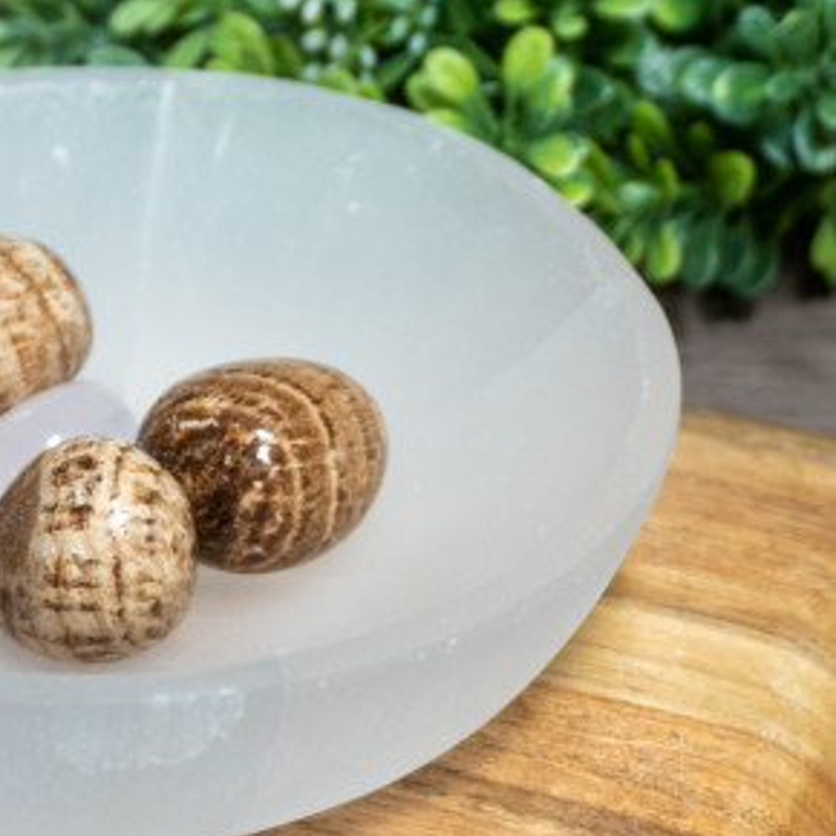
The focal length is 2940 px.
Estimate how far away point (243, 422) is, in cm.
33.8
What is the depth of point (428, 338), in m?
0.378
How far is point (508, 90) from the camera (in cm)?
43.1
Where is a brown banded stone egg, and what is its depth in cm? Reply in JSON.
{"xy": [269, 459], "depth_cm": 33.6}
